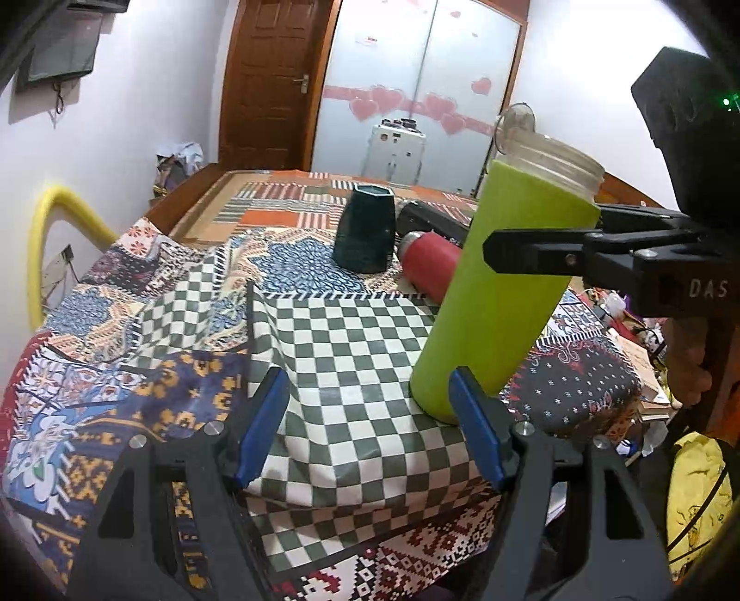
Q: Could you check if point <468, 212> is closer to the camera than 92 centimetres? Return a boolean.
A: False
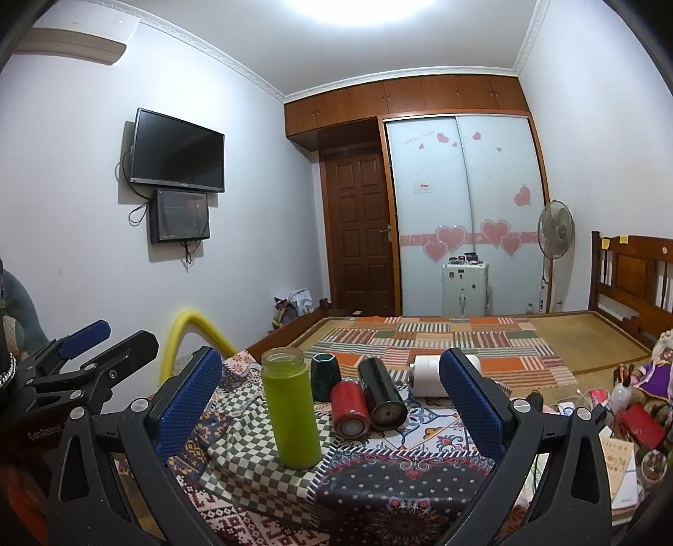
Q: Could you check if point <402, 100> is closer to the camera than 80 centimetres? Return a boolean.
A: False
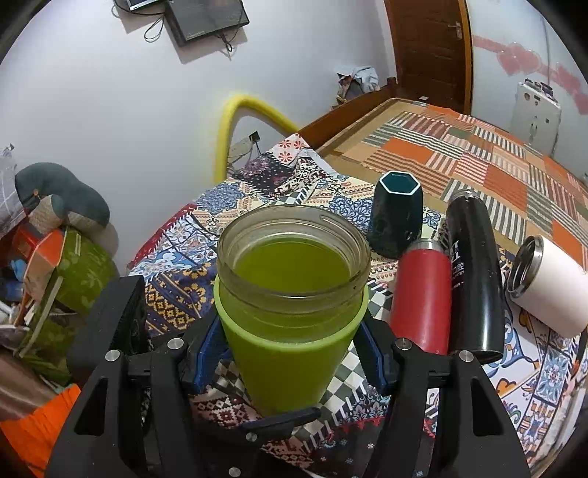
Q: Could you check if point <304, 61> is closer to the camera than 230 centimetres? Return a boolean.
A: True
